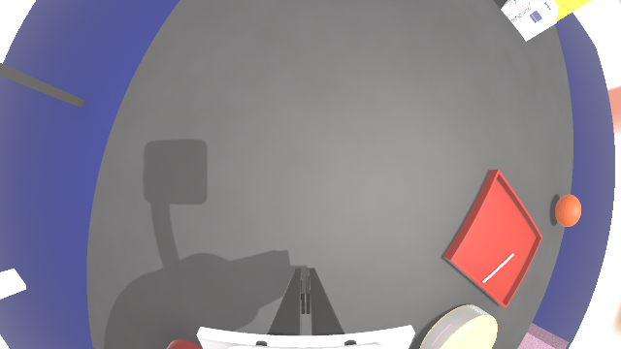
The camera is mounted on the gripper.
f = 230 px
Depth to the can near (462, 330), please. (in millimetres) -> 141
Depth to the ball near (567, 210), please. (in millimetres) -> 163
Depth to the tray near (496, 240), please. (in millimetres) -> 178
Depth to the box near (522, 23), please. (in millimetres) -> 185
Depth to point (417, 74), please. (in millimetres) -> 180
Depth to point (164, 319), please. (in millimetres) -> 155
